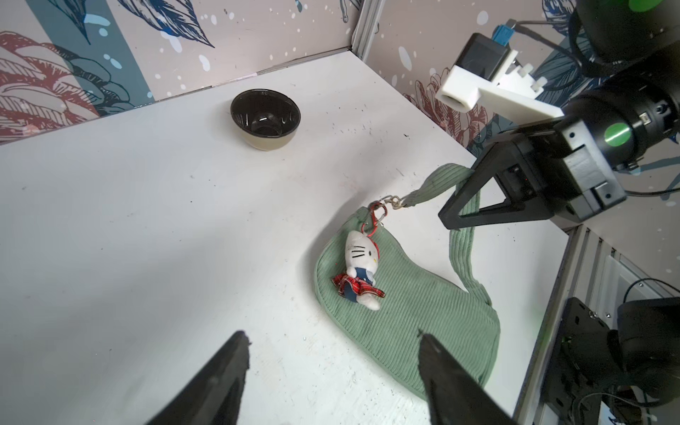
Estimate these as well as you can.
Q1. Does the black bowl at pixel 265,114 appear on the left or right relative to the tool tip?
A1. left

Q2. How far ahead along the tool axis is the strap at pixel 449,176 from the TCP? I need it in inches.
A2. 6

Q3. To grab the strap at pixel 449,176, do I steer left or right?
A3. right

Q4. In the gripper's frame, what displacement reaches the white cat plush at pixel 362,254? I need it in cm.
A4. right 3, down 10, forward 18

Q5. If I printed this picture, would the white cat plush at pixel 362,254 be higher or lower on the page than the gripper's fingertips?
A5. higher

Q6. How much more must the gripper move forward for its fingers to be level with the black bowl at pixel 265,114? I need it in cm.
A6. 40

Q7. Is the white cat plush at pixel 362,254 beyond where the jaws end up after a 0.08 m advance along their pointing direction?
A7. yep

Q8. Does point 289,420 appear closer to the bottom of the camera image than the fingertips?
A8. yep

